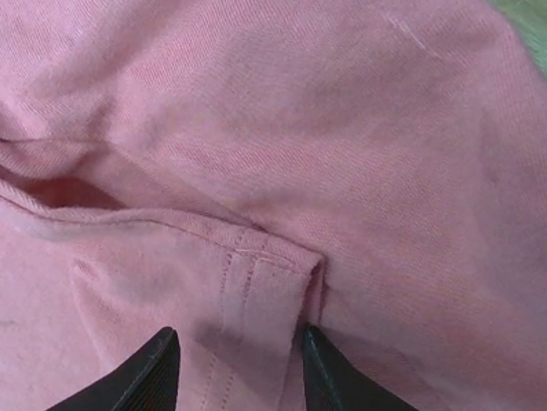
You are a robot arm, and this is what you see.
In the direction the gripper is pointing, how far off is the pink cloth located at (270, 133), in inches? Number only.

1.2

